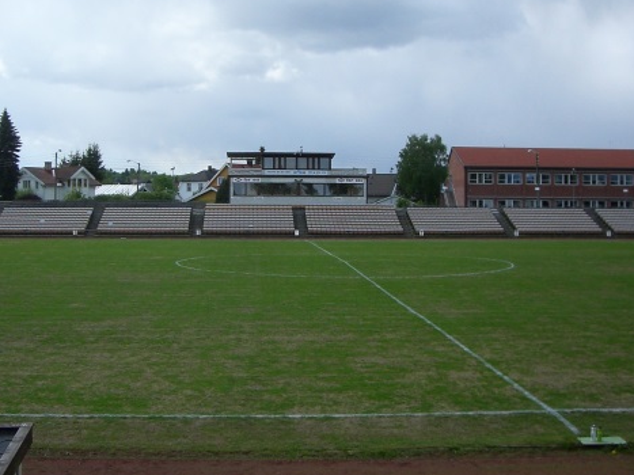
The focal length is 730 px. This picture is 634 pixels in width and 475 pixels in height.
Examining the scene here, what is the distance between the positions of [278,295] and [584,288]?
33.5 ft

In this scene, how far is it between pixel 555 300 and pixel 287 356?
420 inches

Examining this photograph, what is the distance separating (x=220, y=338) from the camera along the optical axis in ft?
51.6

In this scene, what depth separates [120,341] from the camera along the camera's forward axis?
603 inches

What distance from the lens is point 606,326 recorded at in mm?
17483

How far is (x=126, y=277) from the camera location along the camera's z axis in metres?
27.0

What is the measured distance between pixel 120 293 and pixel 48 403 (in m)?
12.0

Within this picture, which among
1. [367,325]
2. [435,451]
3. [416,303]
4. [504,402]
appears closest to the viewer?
[435,451]

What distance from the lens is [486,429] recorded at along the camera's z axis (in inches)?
390

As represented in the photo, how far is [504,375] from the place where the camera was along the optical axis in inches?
503

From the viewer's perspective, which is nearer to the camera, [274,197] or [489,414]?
[489,414]

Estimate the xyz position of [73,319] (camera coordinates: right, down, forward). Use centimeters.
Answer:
(-595, 201, 1786)

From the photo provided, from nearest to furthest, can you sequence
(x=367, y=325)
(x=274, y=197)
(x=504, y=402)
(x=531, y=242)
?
1. (x=504, y=402)
2. (x=367, y=325)
3. (x=531, y=242)
4. (x=274, y=197)

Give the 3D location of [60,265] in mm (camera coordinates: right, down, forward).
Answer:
(-11014, 1196, 31205)

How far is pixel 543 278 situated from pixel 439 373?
1567 centimetres

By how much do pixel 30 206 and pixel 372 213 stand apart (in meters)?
27.9

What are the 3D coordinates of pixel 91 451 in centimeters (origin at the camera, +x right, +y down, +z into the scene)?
(-275, 261, 895)

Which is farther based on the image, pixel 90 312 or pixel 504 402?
pixel 90 312

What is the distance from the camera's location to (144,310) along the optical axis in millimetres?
19470

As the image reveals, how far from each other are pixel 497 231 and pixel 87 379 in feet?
157

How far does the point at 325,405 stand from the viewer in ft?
35.7

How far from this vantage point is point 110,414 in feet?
33.9

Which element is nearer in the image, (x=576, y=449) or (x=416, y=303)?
(x=576, y=449)
